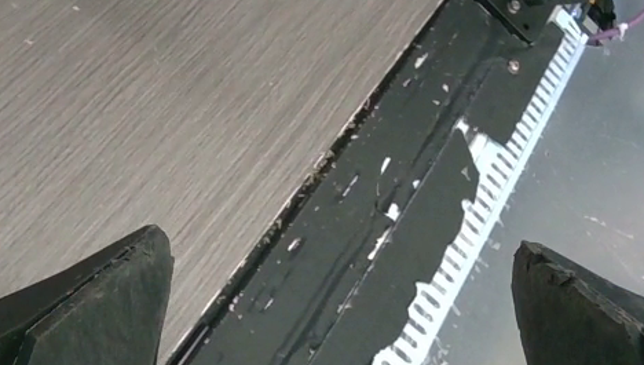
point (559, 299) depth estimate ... 4.4 inches
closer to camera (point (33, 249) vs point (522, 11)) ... point (33, 249)
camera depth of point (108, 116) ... 14.0 inches
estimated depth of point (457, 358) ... 16.0 inches
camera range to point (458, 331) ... 16.2 inches
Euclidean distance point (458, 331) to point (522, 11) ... 11.1 inches
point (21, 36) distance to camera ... 13.6 inches
